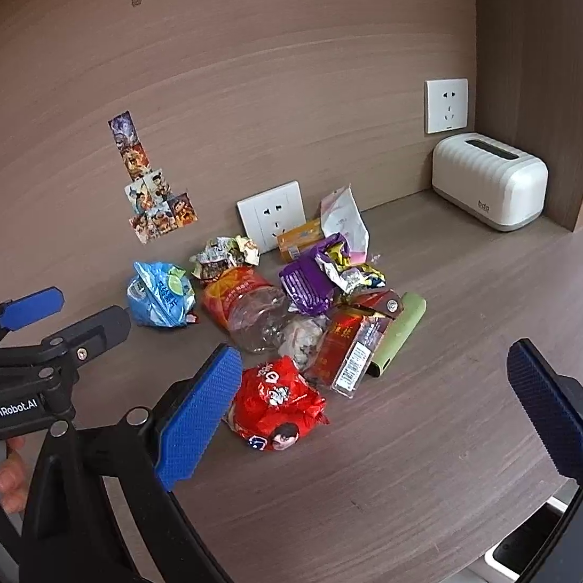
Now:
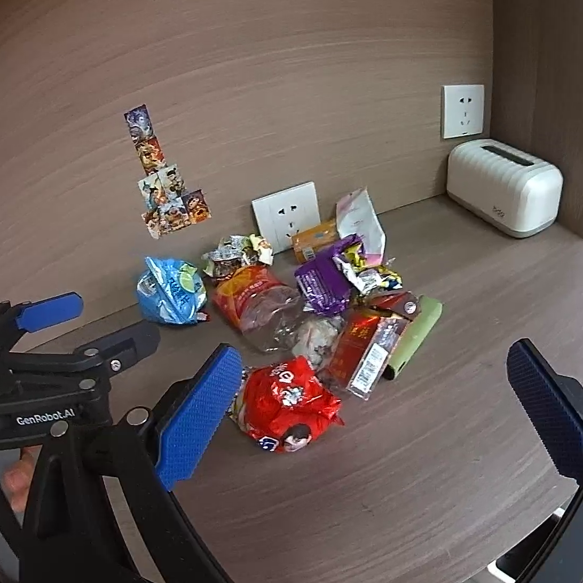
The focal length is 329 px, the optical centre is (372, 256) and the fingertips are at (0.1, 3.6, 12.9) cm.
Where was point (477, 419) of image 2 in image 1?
[463, 414]
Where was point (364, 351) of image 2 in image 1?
[348, 350]
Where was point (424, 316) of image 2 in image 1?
[407, 314]
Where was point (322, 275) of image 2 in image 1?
[306, 275]
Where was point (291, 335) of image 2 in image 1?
[277, 334]
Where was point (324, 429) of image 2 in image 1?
[311, 427]
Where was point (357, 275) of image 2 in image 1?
[340, 274]
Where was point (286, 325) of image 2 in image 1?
[273, 325]
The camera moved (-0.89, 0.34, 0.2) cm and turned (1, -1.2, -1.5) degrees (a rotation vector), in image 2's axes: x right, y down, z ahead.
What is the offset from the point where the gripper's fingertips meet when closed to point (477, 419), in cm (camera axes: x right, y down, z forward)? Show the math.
Match in image 1: (463, 414)
Lens distortion: too large to triangulate
Depth ~ 23.5 cm
Right of the camera ~ 8.5 cm
Down from the camera ~ 13.3 cm
Offset = (right, down, depth) - fingertips = (8.5, 13.3, 23.5) - (0.1, 3.6, 12.9) = (8.4, 9.7, 10.6) cm
Is that point where the fingertips would close? no
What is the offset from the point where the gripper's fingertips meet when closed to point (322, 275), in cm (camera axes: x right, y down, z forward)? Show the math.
Match in image 1: (306, 275)
Lens distortion: small
Corrected for the turn = (306, 275) rotated by (-1, 1.2, 1.5) degrees = (313, 279)
Disparity in x = 313 - 322 = -9 px, too small to triangulate
Depth ~ 27.6 cm
Right of the camera = (x - centre x) * depth / focal length = (322 - 372) * 27.6 / 329 = -4.2 cm
Down from the camera = (y - centre y) * depth / focal length = (275 - 256) * 27.6 / 329 = 1.6 cm
Offset = (right, down, depth) - fingertips = (-4.2, 1.6, 27.6) - (0.1, 3.6, 12.9) = (-4.3, -2.0, 14.7) cm
Is that point where the fingertips would close? no
